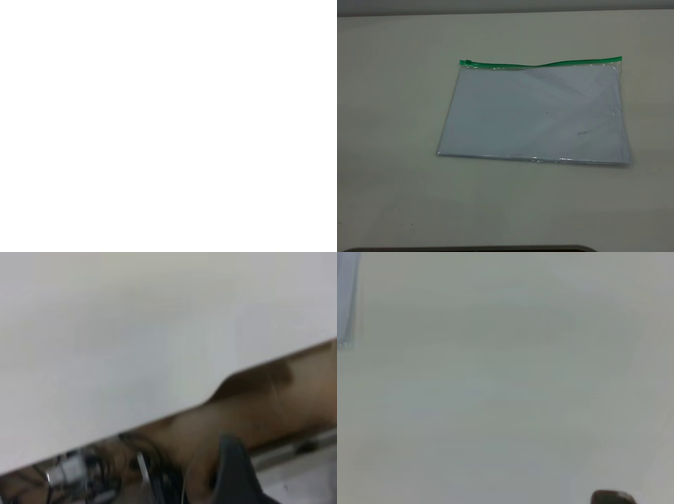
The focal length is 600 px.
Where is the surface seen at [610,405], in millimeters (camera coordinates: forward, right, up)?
(472, 81, -21)

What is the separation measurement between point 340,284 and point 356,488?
16.3 cm

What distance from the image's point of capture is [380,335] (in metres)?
0.467

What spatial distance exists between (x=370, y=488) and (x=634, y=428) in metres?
0.204

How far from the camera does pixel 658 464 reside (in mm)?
462

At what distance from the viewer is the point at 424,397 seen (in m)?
0.457

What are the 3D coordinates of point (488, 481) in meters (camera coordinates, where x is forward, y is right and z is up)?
(0.443, -0.012, -0.077)

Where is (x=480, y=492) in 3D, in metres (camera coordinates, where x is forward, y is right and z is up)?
(0.440, -0.019, -0.085)

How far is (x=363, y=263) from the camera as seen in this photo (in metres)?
0.481

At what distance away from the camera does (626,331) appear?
0.492 m

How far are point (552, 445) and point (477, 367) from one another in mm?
84

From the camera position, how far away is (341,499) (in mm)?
428

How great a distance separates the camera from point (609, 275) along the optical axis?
1.655 feet

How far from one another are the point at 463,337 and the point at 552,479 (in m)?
0.130

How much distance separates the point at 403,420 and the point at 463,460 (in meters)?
0.055

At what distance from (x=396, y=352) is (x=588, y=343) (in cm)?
15.3

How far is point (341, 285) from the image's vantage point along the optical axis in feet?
1.550

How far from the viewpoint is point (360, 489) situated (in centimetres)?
43.1
